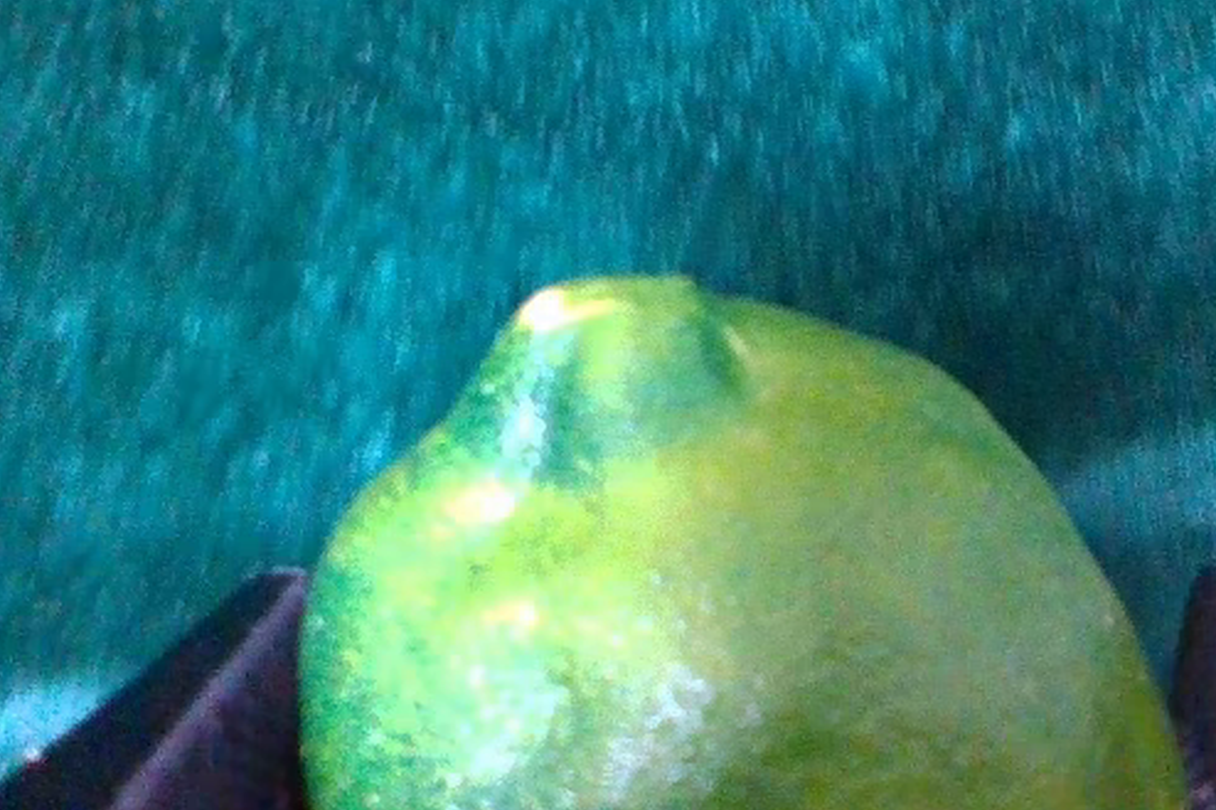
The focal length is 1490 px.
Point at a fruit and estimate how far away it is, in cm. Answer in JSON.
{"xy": [717, 606], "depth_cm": 8.8}
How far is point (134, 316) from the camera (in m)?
0.187
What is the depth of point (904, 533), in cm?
9.4
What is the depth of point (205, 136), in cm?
18.2
